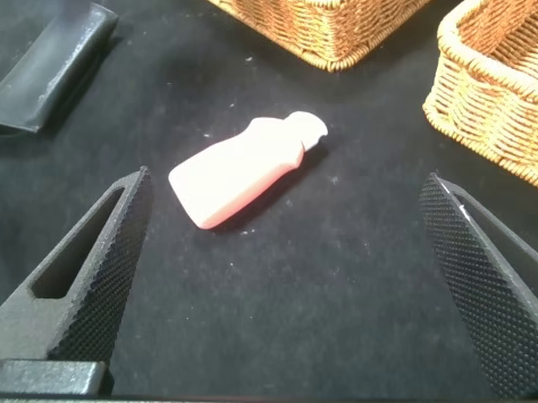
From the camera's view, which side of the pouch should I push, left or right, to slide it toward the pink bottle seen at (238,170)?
left
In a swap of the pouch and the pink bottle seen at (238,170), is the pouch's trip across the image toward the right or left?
right
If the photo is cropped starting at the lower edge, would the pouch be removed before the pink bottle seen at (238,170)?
no
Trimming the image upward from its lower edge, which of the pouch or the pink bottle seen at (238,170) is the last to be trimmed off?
the pouch
